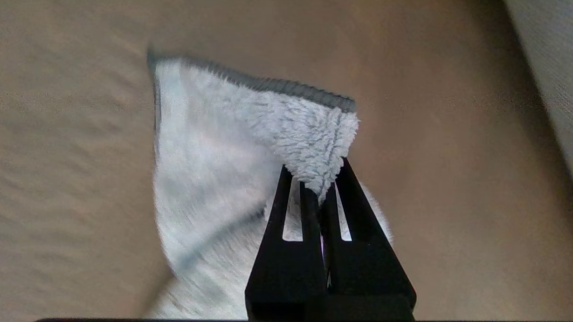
- the spot at column 479, row 226 camera distance: 0.257 m
- the cloth near column 213, row 178 distance from lens: 0.187 m
- the spot at column 79, row 223 distance to camera: 0.186 m
